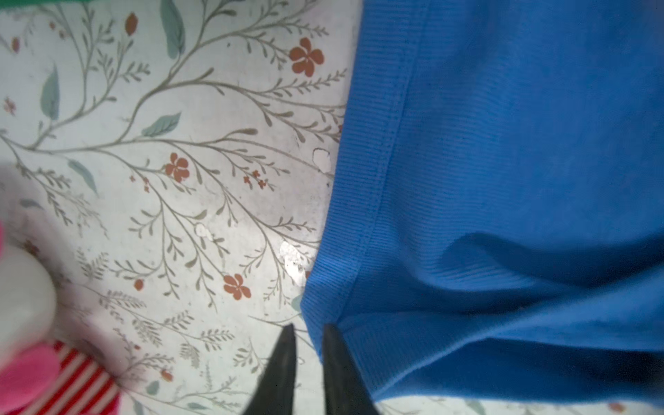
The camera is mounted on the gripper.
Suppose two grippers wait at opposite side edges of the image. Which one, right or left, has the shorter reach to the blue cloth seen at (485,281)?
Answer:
right
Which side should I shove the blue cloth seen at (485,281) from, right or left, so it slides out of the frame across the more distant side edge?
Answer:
right
